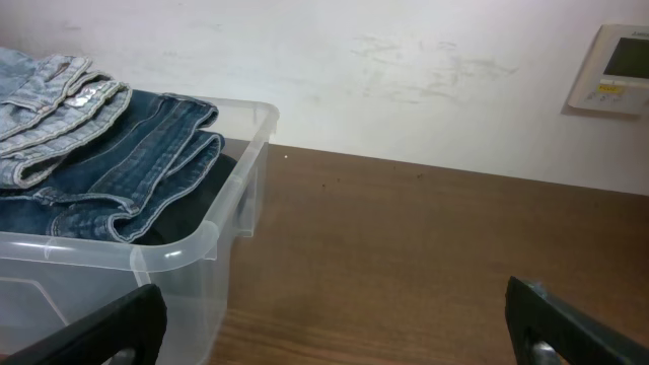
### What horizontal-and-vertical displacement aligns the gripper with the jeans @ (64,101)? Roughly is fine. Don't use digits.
nine inches left, one inch up

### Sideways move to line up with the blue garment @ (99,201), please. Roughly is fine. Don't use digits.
six inches left

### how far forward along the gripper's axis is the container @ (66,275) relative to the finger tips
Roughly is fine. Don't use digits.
three inches

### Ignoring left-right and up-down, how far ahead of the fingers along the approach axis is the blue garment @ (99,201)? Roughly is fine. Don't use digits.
five inches

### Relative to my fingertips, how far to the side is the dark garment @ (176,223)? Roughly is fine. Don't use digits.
four inches left

